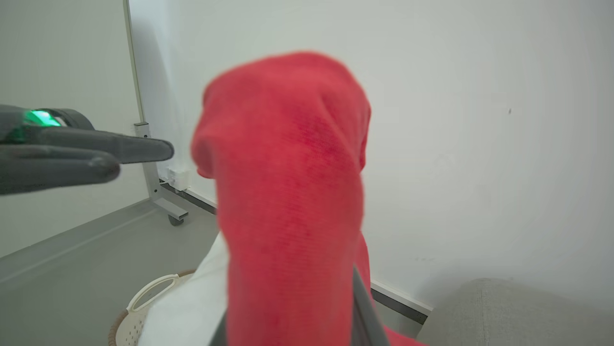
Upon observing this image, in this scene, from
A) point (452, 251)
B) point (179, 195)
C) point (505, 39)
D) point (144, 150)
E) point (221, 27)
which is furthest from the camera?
point (179, 195)

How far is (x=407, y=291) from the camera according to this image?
0.660m

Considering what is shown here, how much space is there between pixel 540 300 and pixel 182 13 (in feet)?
3.672

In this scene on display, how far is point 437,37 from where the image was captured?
429 millimetres

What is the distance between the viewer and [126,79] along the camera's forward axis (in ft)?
2.408

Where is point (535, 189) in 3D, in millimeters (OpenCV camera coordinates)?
(439, -3, 430)

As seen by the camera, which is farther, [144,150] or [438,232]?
[438,232]

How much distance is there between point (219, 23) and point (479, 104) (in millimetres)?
698

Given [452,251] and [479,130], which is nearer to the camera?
[479,130]

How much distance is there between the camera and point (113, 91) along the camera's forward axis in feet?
2.339

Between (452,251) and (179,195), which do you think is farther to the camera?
(179,195)

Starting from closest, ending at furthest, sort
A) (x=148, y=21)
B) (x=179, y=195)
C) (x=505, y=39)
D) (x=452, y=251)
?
(x=505, y=39)
(x=452, y=251)
(x=148, y=21)
(x=179, y=195)

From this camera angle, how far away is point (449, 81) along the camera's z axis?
1.459ft

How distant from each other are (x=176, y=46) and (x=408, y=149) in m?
0.823

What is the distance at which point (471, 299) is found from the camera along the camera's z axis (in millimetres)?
387

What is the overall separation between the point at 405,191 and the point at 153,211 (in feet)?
3.220

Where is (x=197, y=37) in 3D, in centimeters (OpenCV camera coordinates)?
(-34.1, -48.2, 72.0)

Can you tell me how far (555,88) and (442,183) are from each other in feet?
0.801

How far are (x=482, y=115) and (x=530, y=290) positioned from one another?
321 mm

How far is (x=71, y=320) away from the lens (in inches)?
22.25

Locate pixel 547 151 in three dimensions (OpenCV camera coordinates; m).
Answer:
(0.436, -0.071, 0.402)

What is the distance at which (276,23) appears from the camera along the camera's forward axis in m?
0.581

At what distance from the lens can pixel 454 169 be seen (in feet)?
1.618
